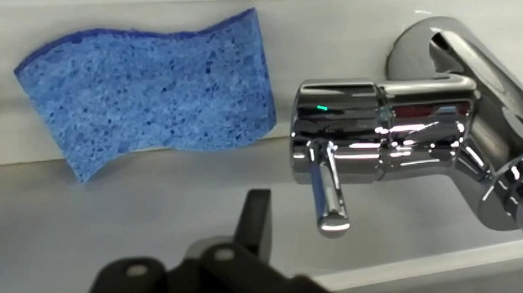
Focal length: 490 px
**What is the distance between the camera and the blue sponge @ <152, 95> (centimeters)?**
23.4 centimeters.

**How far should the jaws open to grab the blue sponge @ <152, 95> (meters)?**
0.060 meters.

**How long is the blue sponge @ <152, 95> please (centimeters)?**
10.4 centimeters.

